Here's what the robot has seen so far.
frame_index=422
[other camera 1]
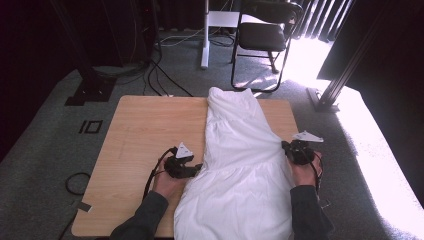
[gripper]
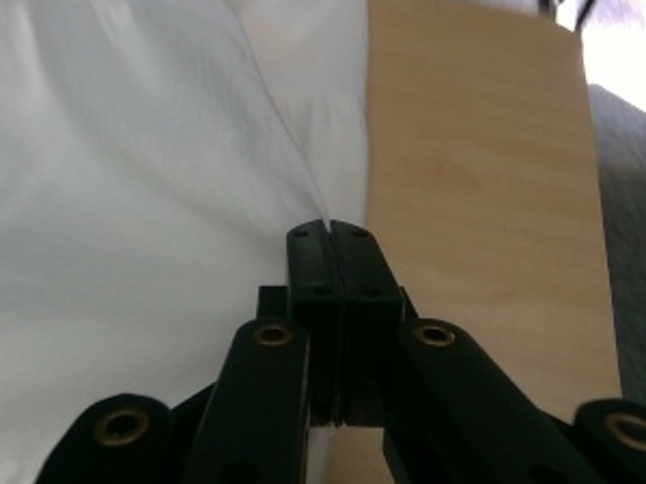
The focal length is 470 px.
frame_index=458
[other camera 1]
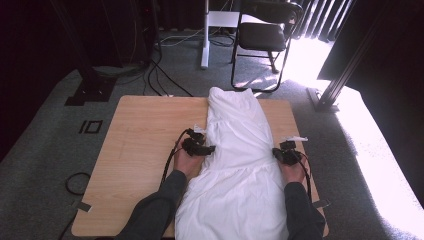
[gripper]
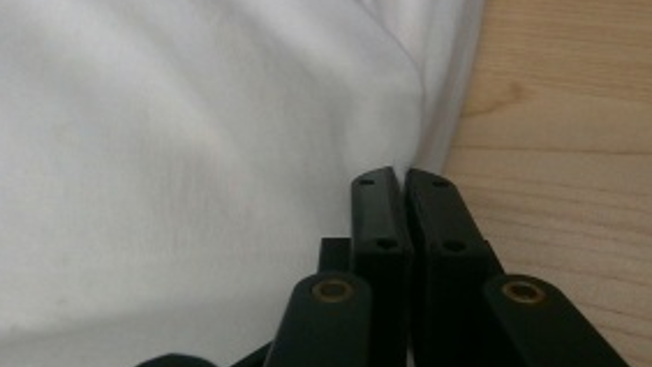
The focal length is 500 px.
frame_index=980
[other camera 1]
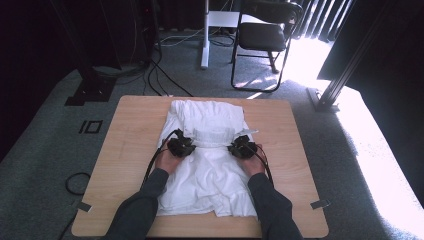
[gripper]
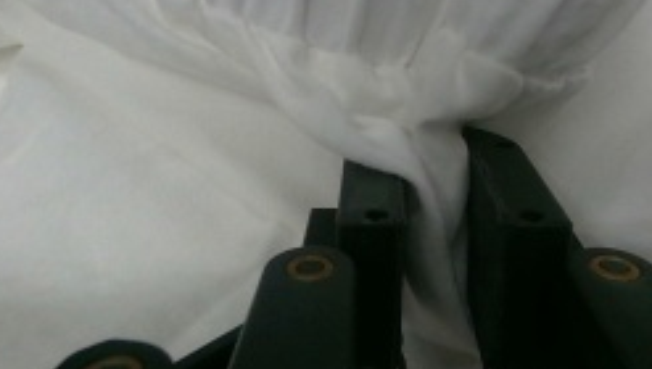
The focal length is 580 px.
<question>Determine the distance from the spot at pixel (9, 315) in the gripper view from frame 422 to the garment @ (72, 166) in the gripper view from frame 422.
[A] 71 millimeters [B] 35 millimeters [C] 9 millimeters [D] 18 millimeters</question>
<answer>[A] 71 millimeters</answer>
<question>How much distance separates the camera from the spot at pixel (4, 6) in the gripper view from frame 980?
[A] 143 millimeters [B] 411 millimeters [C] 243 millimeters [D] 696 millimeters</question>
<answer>[A] 143 millimeters</answer>
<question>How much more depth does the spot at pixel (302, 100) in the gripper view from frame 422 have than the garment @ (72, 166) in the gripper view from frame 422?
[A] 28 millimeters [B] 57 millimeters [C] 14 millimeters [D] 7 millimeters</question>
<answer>[B] 57 millimeters</answer>
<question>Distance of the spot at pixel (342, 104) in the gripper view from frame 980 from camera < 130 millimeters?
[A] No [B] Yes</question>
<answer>[B] Yes</answer>
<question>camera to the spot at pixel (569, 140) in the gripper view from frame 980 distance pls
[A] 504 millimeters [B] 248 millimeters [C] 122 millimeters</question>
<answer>[C] 122 millimeters</answer>
